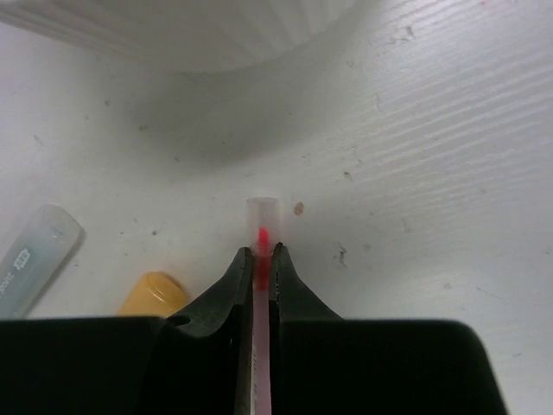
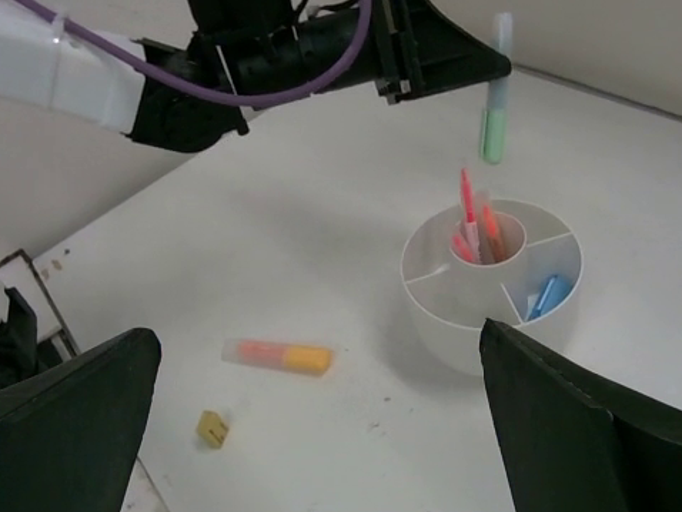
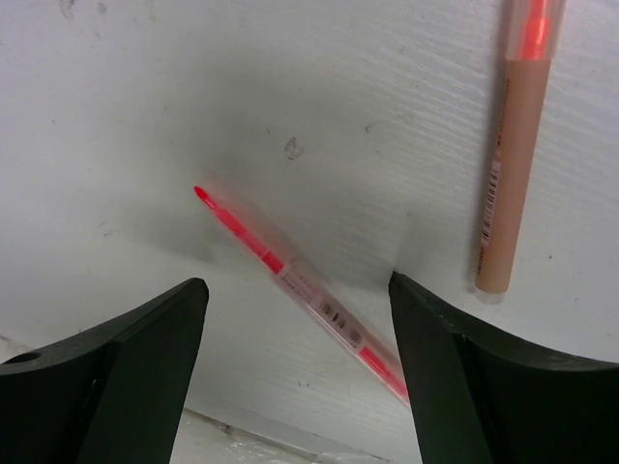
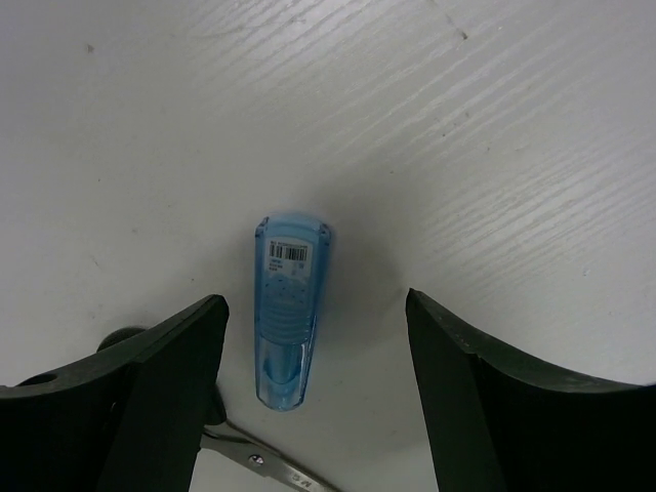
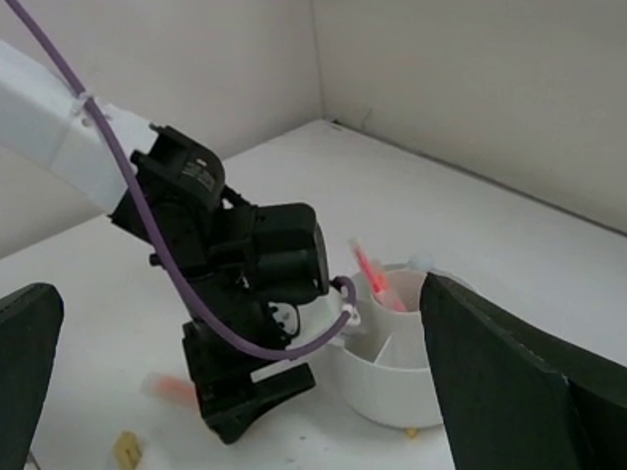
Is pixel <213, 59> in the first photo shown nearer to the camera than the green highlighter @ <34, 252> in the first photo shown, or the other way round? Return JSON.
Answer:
{"value": "pixel <213, 59> in the first photo shown"}
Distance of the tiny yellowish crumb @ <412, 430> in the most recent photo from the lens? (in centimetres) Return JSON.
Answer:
{"value_cm": 59.3}
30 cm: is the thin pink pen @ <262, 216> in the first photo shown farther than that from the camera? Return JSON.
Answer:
{"value": false}
